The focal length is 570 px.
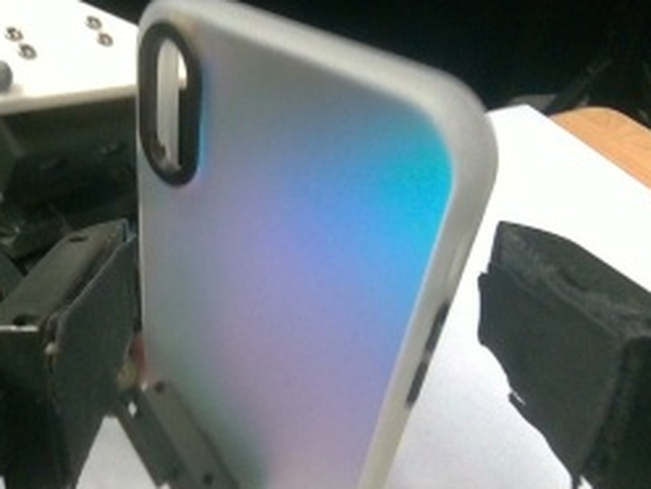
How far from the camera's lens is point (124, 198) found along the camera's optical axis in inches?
7.32

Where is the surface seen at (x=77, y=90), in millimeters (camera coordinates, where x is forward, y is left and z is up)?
(145, 67, 41)

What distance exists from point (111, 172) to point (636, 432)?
0.523 feet

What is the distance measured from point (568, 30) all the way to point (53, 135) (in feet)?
5.067

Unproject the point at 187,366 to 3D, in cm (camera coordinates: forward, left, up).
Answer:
(15.1, 3.7, -3.3)

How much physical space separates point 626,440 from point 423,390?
27.6 centimetres

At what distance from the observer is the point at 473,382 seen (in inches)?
13.71

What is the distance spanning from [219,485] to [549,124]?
51.1 centimetres

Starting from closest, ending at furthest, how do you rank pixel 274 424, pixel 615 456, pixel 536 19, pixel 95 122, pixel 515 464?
pixel 615 456 → pixel 274 424 → pixel 95 122 → pixel 515 464 → pixel 536 19

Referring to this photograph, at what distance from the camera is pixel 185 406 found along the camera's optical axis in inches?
6.13

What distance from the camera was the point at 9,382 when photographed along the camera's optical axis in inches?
2.52

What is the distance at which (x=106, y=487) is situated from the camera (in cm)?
29.6

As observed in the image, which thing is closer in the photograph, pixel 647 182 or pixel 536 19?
pixel 647 182

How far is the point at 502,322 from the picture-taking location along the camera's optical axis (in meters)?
0.097

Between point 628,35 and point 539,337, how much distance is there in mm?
1541

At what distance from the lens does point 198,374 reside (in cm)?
14.9

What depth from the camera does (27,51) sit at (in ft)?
0.468

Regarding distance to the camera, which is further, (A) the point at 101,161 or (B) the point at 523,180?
(B) the point at 523,180

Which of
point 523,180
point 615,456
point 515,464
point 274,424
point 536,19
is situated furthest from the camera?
point 536,19

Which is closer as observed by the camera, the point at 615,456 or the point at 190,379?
the point at 615,456

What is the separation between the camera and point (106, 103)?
0.534 ft

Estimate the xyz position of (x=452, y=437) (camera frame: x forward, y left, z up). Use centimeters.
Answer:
(32.1, -6.7, -10.4)

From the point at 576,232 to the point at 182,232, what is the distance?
1.254 ft
